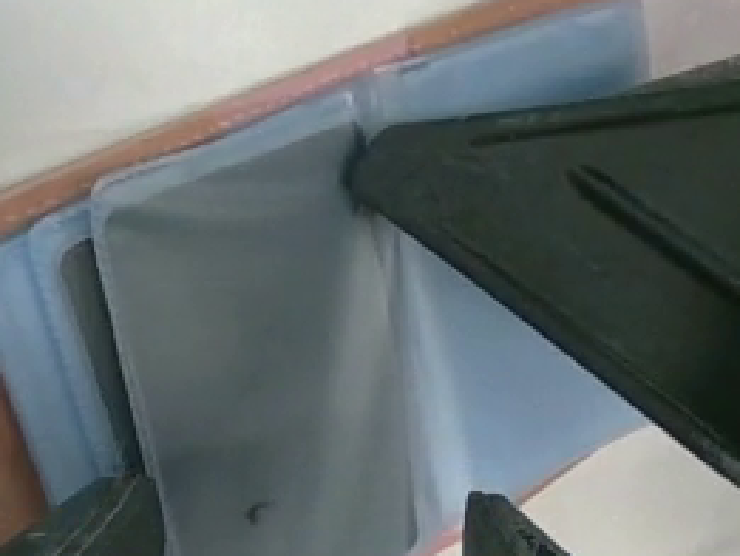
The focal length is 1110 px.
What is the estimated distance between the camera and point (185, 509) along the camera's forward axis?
18.5cm

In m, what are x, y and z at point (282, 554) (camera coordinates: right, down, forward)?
(-0.017, 0.050, 0.201)

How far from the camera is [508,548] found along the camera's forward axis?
11.4 cm

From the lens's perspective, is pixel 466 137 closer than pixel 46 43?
No

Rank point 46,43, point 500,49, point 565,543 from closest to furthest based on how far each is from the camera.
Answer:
point 46,43, point 500,49, point 565,543

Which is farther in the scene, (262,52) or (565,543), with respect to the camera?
(565,543)

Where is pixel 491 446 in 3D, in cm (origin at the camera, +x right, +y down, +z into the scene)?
(2.5, 3.5, 23.5)

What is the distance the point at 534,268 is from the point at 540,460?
0.258 ft

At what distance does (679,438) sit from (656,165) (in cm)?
4.2

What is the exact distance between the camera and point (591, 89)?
9.08 inches

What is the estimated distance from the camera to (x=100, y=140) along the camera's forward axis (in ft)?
0.54

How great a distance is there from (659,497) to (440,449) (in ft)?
0.32

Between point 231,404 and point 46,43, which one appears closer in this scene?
point 46,43

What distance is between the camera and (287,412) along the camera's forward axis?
0.640ft

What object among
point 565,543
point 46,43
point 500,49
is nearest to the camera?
point 46,43

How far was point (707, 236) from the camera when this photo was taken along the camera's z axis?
175 millimetres

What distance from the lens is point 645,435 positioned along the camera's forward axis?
0.932 feet

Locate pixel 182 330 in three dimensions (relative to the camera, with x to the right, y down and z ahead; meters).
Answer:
(-0.030, 0.008, 0.177)

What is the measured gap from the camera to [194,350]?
17.9cm

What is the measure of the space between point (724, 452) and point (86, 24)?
0.11 meters

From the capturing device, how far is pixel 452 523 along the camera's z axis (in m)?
0.23

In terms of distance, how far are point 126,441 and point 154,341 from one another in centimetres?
1.7
